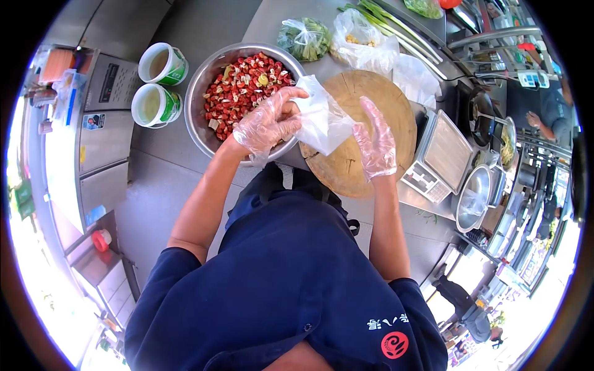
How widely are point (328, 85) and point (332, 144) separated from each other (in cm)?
26.0

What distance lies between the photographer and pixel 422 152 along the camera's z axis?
0.60m

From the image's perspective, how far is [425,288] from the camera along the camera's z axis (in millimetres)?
1909

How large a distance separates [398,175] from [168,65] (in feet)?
4.63

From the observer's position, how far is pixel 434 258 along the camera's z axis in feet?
5.81

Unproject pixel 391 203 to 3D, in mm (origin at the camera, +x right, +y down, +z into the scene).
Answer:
(177, 44, 319)

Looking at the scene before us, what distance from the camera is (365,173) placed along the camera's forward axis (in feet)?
1.06

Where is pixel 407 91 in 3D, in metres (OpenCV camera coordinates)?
(0.454, -0.362, 0.616)

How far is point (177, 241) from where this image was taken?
28.7 cm

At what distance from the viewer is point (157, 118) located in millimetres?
946

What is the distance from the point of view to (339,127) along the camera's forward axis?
391mm

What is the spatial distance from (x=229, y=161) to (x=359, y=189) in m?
0.45

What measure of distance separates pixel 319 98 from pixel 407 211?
4.753 feet

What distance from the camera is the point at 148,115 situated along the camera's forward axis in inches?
40.76

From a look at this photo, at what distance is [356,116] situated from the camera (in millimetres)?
526

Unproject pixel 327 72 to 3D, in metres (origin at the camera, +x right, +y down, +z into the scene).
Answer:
(0.128, -0.429, 0.668)
